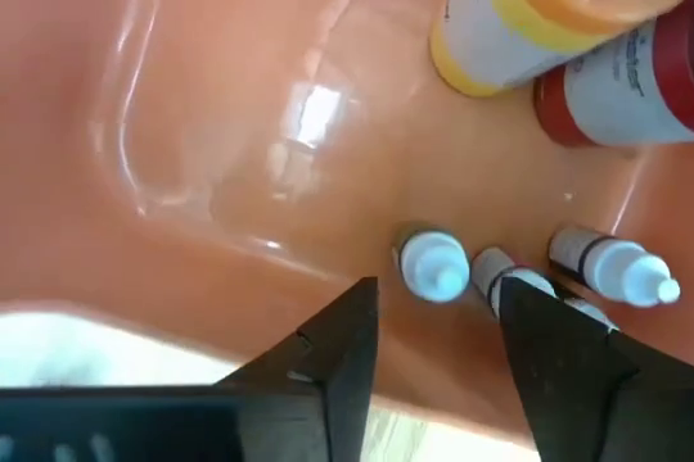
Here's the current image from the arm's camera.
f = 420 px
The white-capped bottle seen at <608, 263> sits 0.049 m from the gripper's fingertips.
